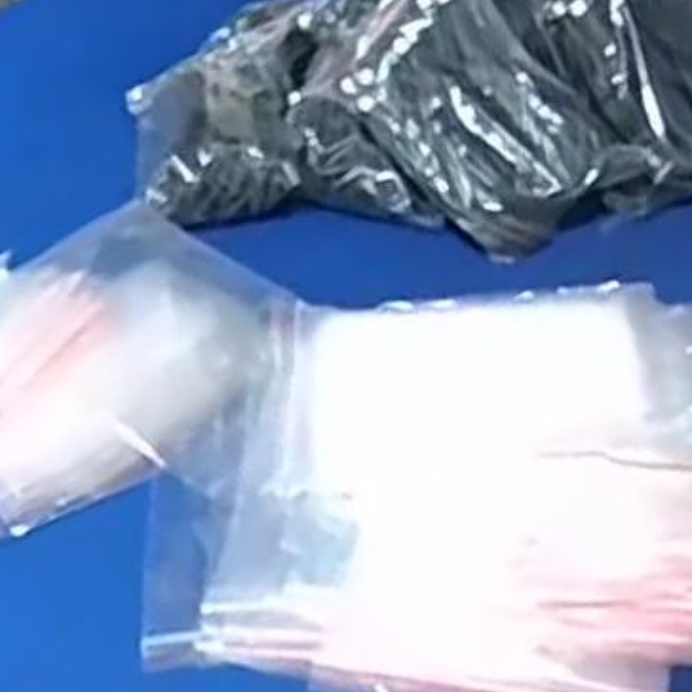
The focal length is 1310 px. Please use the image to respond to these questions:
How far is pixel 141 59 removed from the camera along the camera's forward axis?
4.913ft

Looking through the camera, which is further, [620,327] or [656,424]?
[620,327]

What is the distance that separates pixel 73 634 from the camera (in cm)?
65.8

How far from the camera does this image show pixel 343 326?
0.785 metres

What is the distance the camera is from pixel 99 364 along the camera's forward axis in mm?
773

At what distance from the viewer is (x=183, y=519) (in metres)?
0.697

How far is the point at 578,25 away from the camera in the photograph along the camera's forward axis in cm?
89.5

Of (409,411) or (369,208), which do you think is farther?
(369,208)

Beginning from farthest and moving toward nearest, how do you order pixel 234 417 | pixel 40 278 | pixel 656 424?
pixel 40 278 > pixel 234 417 > pixel 656 424

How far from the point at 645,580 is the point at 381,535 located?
0.441ft

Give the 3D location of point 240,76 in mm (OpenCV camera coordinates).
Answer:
(-81, -206, 1009)

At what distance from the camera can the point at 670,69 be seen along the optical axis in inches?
35.17

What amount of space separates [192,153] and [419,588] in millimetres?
396

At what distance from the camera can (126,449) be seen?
2.406 feet

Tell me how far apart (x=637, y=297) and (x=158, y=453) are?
0.299 meters

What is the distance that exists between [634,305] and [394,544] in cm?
23.4

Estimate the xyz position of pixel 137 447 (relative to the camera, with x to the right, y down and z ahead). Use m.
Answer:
(-0.117, 0.057, 0.734)

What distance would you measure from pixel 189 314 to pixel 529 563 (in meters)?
0.295

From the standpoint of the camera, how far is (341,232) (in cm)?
92.0

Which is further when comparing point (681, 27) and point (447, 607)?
point (681, 27)

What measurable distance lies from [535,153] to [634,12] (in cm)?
12.9

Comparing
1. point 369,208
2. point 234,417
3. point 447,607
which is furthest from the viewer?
point 369,208

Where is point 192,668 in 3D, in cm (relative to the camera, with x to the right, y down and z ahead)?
(-7.3, 15.5, 62.7)
